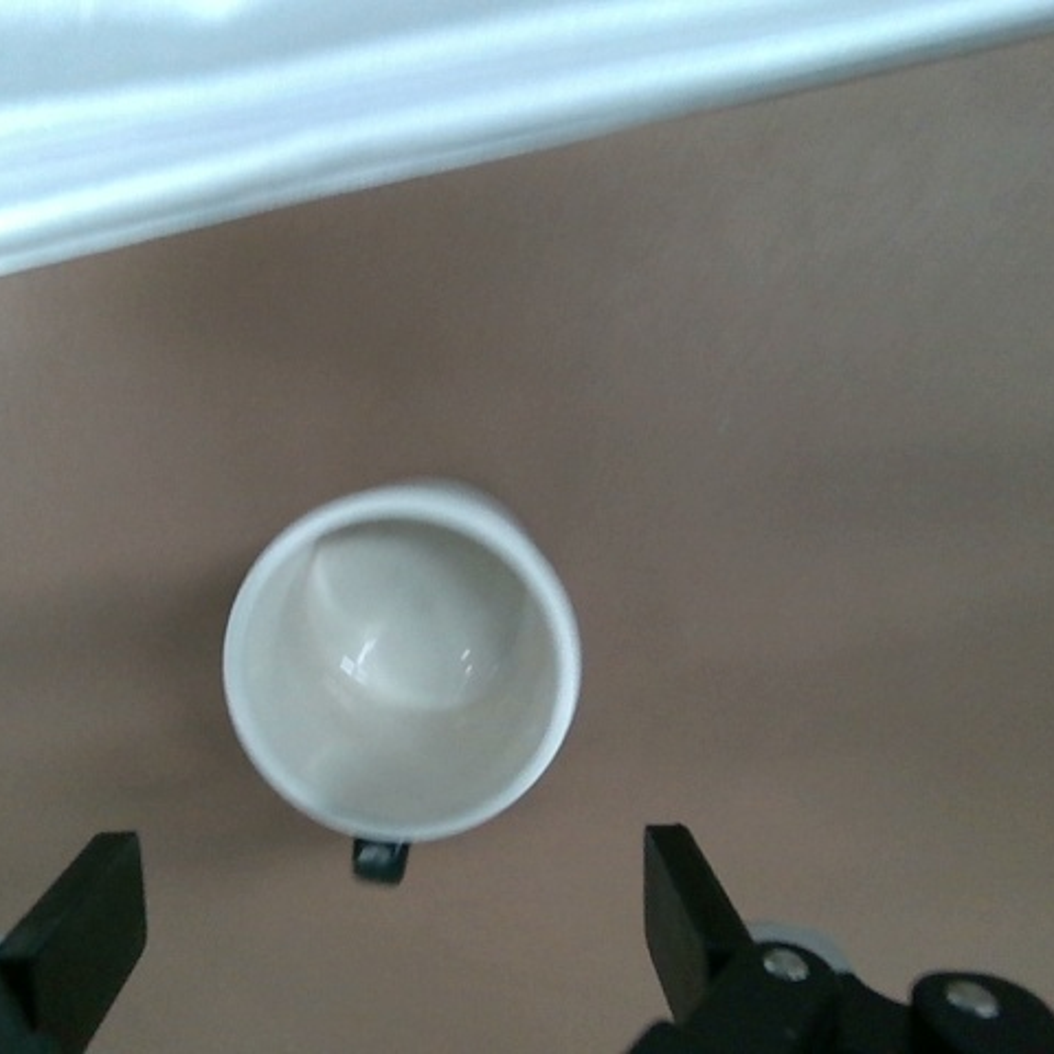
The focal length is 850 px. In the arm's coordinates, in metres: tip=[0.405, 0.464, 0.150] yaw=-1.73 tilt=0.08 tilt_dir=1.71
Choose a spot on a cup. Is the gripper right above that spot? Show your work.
Cup: at (400, 642)
Going straight down, the gripper lands at: (448, 645)
Error right in the image ≈ -0.016 m
Error up in the image ≈ 0.000 m
Image right, in the arm's axes = (cos(yaw), sin(yaw)) = (cos(-1.73), sin(-1.73)) = (-0.159, -0.987)
Image up, in the arm's axes = (-sin(yaw), cos(yaw)) = (0.987, -0.159)
Move = error right × image right + error up × image up = -0.016 × (-0.159, -0.987) + 0.000 × (0.987, -0.159) = (0.003, 0.016) m
Target = tip + move = (0.405, 0.464) + (0.003, 0.016) = (0.408, 0.480) m
Distance to move = √(0.003² + 0.016²) = 0.016 m
Lined up (within 0.02 m)? 0.016 < 0.02, so yes
